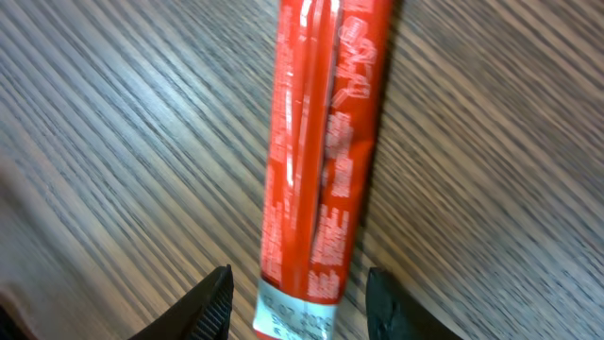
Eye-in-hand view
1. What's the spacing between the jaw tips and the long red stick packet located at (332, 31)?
That's about 2.8 inches.
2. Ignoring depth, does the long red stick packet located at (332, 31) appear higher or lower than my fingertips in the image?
The long red stick packet located at (332, 31) is higher in the image.
